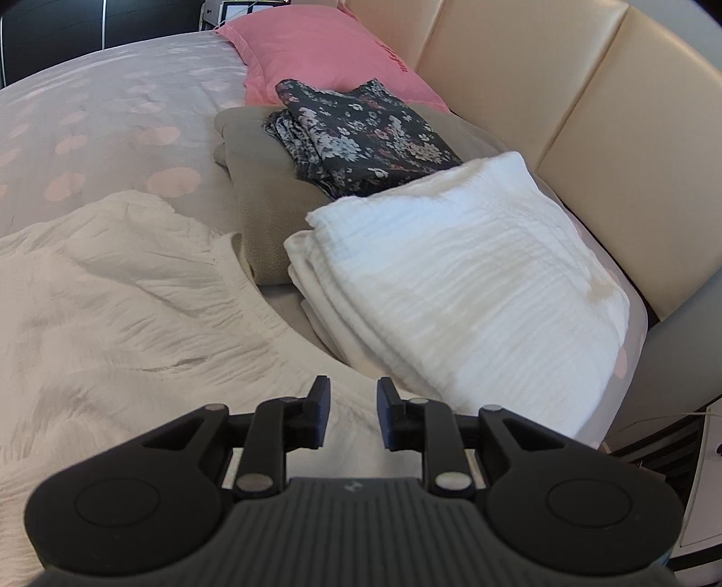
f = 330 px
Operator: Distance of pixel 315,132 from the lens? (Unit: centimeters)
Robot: Pixel 315,132 sits about 32.0 centimeters away.
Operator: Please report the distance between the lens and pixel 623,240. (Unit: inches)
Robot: Its depth is about 21.9 inches.
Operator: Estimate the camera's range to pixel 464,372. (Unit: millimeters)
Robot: Looks like 186 millimeters.
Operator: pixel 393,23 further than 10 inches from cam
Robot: yes
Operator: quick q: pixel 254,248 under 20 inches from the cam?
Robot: yes
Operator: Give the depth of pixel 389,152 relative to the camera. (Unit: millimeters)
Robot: Depth: 366 millimeters.
